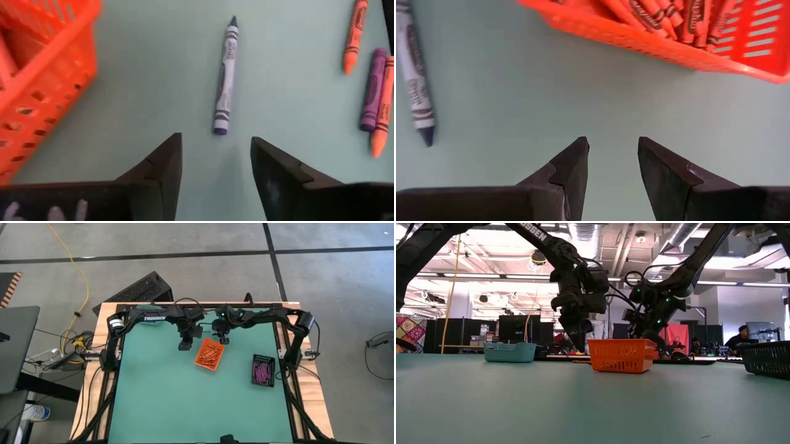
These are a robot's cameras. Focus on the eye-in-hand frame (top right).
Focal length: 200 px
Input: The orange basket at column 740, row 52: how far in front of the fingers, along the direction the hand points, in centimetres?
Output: 5.0 centimetres
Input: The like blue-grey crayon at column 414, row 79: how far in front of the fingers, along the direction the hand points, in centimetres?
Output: 1.7 centimetres
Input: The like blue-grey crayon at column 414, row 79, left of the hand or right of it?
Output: Left
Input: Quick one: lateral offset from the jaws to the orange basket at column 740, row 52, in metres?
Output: Right 0.093 metres
